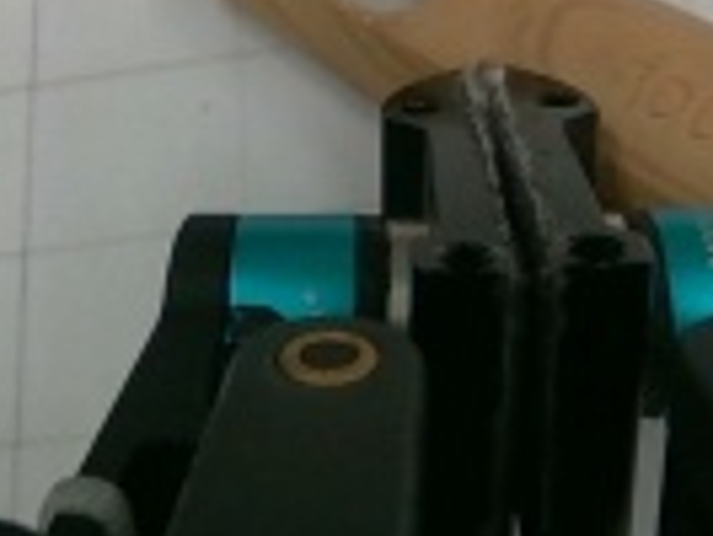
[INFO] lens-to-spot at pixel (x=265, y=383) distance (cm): 7
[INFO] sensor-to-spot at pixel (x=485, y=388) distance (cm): 8
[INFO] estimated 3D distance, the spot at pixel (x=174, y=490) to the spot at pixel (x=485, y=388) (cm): 2
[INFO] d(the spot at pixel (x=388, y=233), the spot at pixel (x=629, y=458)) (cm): 2
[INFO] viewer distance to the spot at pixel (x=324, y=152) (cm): 12
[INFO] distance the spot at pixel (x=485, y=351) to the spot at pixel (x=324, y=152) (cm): 5
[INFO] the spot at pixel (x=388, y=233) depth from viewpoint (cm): 8
